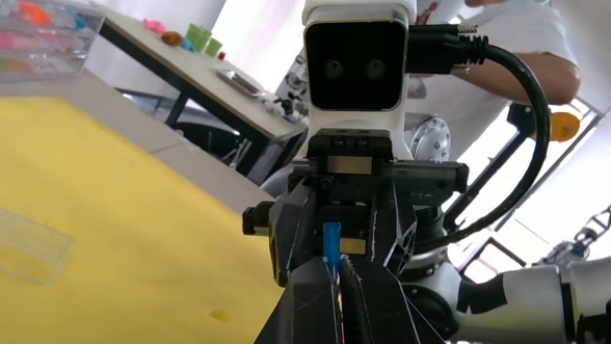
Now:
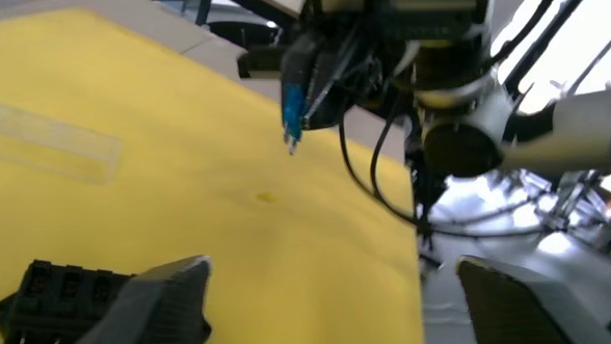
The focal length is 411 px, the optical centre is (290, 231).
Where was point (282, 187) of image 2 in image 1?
[235, 305]
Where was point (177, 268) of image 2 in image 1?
on the gripper
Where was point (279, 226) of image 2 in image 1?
out of view
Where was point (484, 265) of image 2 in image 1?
on the gripper
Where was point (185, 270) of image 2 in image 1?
on the gripper
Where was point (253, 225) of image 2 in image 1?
out of view
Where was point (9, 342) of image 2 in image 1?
out of view
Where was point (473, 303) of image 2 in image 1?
on the gripper
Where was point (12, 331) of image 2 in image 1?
out of view
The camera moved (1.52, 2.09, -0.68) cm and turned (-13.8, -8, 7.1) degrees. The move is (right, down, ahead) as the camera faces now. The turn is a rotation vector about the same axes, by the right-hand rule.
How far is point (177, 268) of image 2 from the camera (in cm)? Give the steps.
Same point in image 1: it moves with the camera, so can't triangulate
Depth by eye ≈ 8.9 cm
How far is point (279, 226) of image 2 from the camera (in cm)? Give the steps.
Same point in image 1: out of view, so can't triangulate
Depth by eye ≈ 36.6 cm
